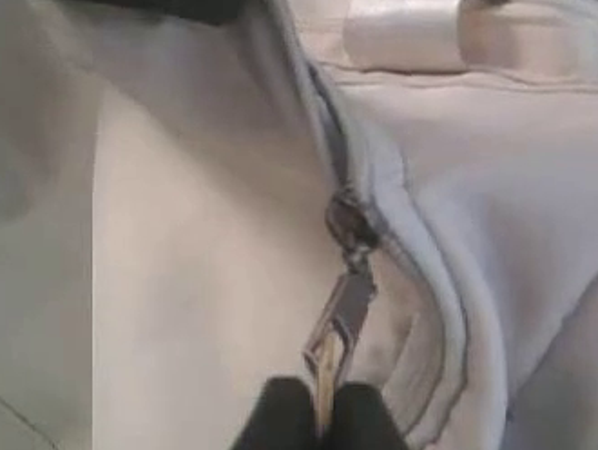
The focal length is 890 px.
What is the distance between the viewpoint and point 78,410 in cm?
34.9

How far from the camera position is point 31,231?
0.372m

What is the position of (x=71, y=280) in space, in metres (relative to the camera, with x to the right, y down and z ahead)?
(-0.092, 0.022, 0.365)

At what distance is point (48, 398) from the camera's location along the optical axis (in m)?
0.352

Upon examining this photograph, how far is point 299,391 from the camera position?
112 mm

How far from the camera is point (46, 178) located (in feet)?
1.235

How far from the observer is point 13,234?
373 millimetres

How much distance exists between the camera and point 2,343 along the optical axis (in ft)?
1.183

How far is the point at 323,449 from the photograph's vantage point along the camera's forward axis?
101 mm

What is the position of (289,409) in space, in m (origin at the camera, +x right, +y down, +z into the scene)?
(-0.001, 0.022, 0.106)

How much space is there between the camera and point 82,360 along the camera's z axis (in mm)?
356
